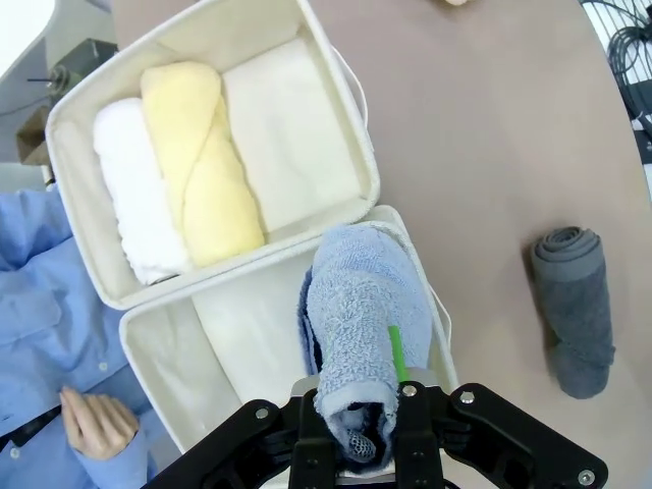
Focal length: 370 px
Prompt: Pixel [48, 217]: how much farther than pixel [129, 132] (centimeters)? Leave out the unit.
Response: 6.1

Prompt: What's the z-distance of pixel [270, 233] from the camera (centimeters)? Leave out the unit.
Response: 40.8

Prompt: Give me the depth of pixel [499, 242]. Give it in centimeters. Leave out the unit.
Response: 38.0

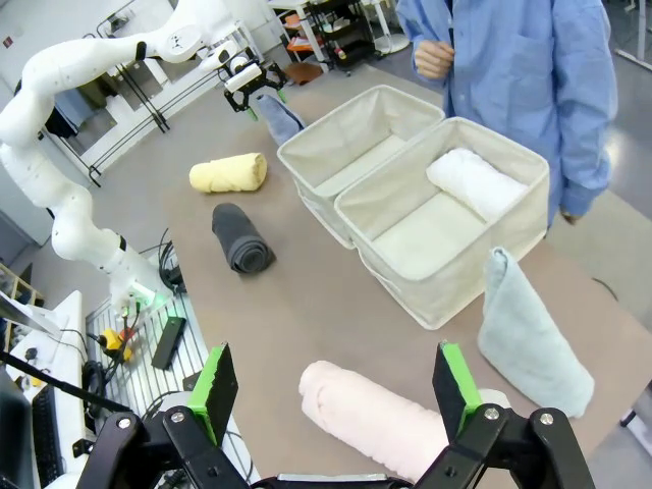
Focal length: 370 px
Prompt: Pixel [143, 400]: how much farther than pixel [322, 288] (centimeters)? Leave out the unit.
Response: 17.1

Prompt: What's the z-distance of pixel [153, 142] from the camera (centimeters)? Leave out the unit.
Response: 373.0

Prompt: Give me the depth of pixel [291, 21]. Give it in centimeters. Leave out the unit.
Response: 302.6

